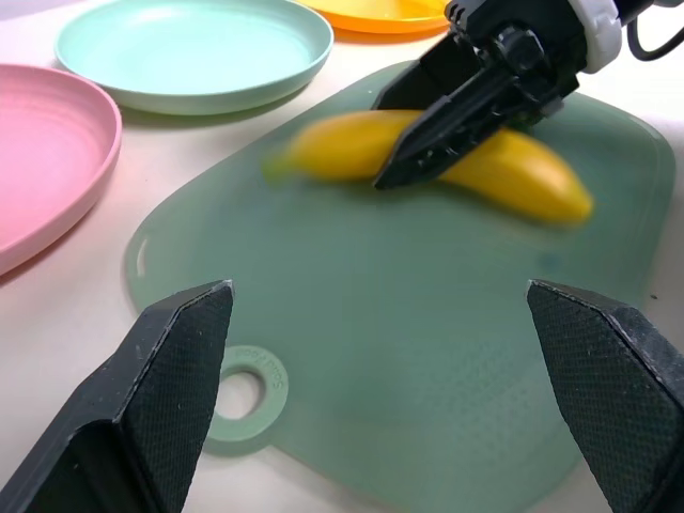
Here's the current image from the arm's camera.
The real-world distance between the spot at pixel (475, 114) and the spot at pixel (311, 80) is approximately 18 cm.
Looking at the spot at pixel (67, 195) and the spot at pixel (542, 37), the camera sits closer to the spot at pixel (542, 37).
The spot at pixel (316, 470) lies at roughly 13 cm from the camera.
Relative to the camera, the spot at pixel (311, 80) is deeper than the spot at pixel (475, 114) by 14 cm.
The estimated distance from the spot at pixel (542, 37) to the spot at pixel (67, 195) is 23 cm.
